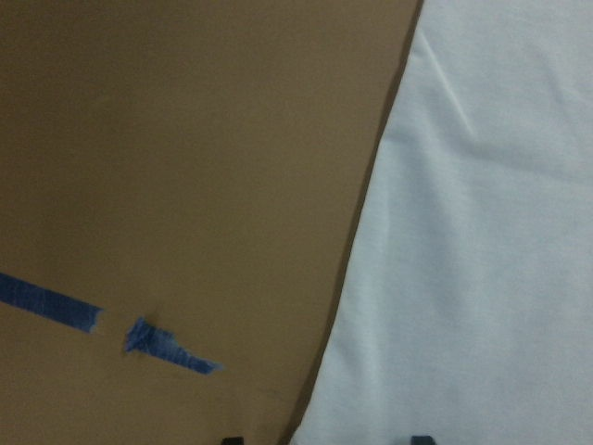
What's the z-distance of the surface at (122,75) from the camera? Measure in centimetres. approx. 16.2 cm
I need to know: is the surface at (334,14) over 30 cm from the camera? no
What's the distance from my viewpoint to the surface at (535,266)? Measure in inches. approx. 6.1 in
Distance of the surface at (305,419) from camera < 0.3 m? yes
